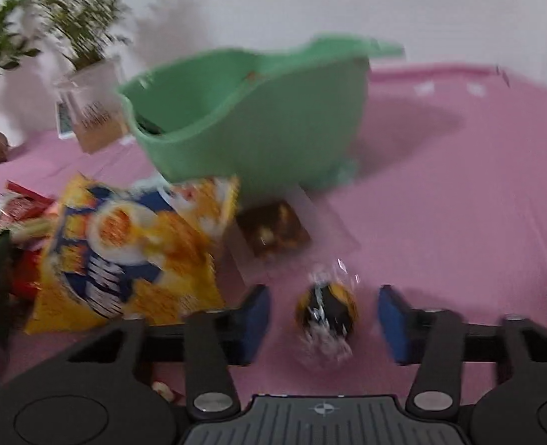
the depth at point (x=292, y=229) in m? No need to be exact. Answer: ~0.21m
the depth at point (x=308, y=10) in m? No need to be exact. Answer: ~0.45m
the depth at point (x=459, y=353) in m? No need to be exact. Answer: ~0.07m
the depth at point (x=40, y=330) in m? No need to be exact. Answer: ~0.16m
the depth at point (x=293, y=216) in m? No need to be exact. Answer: ~0.22m
